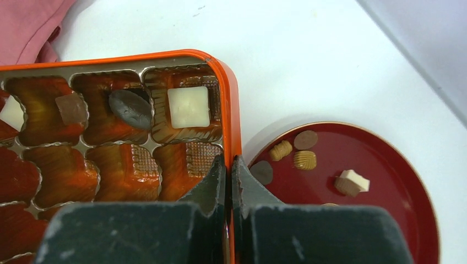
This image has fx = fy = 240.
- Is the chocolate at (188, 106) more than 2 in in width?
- No
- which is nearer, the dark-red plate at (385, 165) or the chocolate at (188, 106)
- The chocolate
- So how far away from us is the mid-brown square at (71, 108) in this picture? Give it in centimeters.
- 16.7 cm
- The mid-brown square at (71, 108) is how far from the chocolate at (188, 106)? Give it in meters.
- 0.088 m
